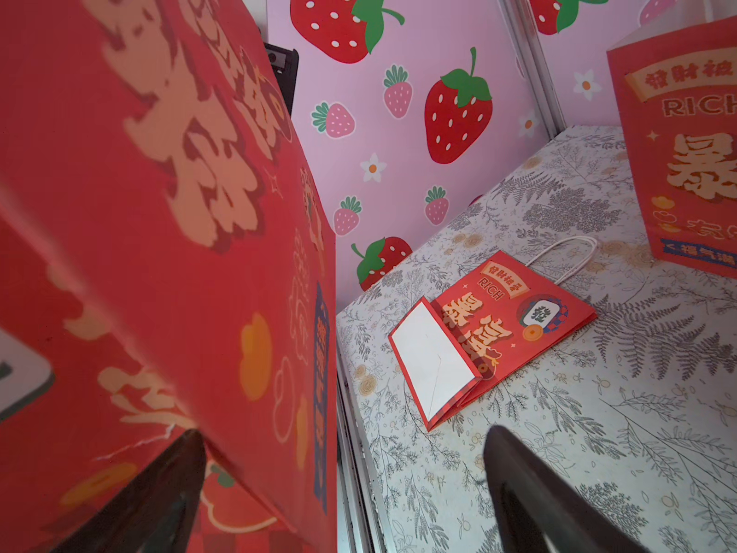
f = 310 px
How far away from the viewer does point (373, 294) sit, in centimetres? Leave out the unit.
76.6
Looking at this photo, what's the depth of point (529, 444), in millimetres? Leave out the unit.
380
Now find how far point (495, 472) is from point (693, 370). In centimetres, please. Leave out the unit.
39.4
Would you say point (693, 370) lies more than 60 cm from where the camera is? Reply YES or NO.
NO.
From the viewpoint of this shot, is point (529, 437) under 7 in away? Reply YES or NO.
NO.
